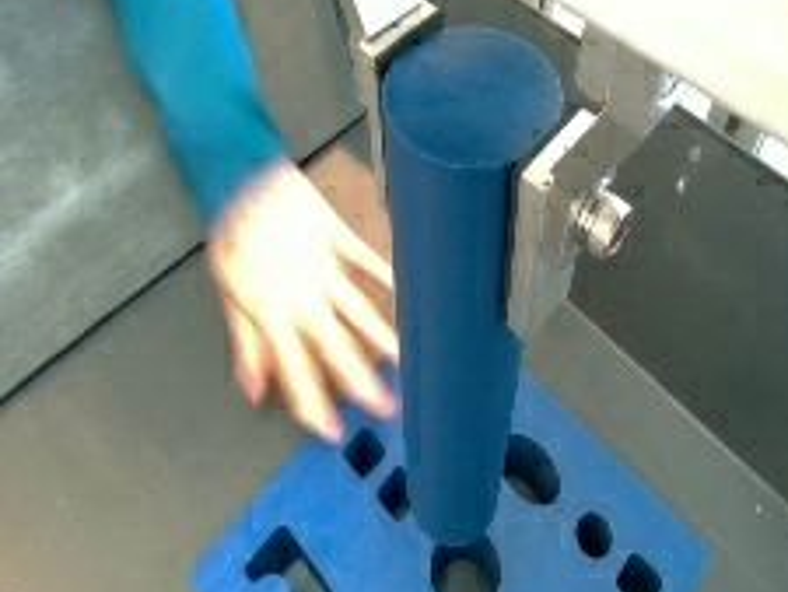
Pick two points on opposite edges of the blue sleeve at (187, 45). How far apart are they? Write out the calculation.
Physical size ≈ 7.3 cm
Endpoints: (137, 66), (237, 25)
Size in the image = √((237 − 137)² + (66 − 25)²) = 108 px
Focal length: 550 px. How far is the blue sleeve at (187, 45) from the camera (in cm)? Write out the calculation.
Distance = focal length × physical size ÷ size in the image = 550 × 7.3 ÷ 108 = 37.2 cm
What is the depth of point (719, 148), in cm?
31.8
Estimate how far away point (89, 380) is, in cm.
44.0
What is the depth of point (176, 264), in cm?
49.5
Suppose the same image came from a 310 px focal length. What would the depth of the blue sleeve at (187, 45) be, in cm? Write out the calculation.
Distance = focal length × physical size ÷ size in the image = 310 × 7.3 ÷ 108 = 21.0 cm
